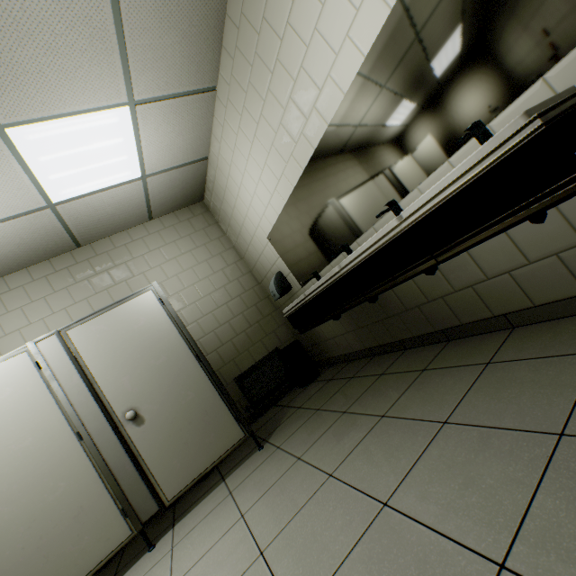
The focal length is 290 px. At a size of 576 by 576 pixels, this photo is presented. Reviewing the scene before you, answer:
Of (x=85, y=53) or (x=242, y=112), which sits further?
(x=242, y=112)

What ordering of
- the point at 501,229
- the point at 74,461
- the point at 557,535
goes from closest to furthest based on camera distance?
the point at 557,535 → the point at 501,229 → the point at 74,461

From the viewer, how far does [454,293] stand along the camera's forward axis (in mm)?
2072

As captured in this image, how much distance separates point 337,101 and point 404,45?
21.8 inches

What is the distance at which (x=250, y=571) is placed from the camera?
1.37 metres

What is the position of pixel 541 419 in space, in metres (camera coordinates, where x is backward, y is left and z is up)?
(-1.11, -0.97, -0.51)

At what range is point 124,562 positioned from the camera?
241 centimetres

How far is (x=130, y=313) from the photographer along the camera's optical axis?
2.79m

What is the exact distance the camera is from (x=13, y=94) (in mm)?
2043

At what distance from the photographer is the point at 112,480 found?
91.7 inches

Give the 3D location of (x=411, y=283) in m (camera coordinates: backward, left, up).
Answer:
(-2.32, -1.00, 0.04)

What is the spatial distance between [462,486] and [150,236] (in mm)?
4488

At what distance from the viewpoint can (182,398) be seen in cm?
270

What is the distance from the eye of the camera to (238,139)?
10.5 feet

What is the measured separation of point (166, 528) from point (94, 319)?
1.94 metres

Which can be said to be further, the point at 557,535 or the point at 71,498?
the point at 71,498

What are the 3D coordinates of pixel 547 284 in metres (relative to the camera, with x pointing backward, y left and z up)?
(-1.61, -1.45, 0.02)

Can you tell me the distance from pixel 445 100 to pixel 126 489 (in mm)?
3515

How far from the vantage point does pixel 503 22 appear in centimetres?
125

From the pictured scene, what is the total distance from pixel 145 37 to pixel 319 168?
5.50 ft

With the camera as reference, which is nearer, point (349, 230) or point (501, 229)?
point (501, 229)

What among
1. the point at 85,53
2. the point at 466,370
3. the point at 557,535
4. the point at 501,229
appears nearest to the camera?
the point at 557,535

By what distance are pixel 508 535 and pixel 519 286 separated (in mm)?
1368
